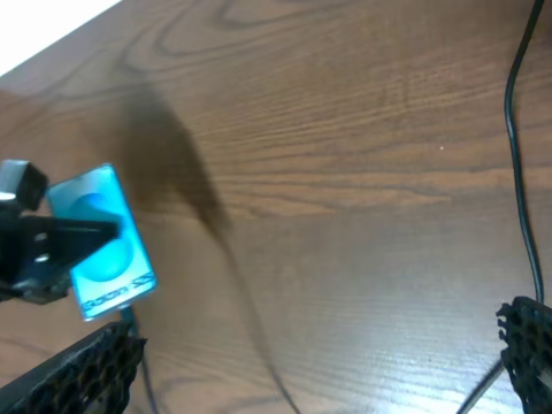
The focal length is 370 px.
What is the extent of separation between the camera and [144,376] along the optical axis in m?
0.508

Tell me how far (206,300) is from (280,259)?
118 mm

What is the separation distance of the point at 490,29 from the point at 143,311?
50.3cm

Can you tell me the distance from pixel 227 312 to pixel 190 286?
0.064m

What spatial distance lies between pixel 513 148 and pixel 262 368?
1.033 ft

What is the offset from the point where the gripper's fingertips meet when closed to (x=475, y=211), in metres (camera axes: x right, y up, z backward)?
(0.150, 0.031, -0.187)

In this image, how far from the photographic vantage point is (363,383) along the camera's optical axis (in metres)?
0.329

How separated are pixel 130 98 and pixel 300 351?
424 millimetres

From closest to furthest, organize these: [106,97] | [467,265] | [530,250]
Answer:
[530,250]
[467,265]
[106,97]

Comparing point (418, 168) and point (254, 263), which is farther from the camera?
point (254, 263)

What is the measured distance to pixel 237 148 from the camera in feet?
1.410

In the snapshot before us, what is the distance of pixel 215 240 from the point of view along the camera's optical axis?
1.451 ft

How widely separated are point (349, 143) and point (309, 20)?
14.1 centimetres

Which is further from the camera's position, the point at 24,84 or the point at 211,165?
the point at 24,84

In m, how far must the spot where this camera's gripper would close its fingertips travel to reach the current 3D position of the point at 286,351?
0.305

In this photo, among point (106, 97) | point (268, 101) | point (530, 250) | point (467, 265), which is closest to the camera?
point (530, 250)

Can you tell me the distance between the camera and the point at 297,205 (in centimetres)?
37.9

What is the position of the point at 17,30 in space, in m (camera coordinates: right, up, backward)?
(-0.446, 0.307, -0.678)

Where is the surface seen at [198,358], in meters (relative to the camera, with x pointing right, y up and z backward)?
(-0.091, -0.180, -0.451)

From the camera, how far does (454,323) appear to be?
11.29 inches

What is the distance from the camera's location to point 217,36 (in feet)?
1.500

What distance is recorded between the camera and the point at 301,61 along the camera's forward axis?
38.4 centimetres

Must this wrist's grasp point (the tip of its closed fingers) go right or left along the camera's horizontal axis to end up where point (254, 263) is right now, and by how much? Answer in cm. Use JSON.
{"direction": "left", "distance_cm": 2.9}

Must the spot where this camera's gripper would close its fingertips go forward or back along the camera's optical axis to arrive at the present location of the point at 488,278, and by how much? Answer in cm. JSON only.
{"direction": "forward", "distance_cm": 17.9}

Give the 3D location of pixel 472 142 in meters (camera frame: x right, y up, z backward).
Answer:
(0.157, 0.052, -0.285)

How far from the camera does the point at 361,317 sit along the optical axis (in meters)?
0.333

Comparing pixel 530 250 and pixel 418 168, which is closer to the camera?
pixel 530 250
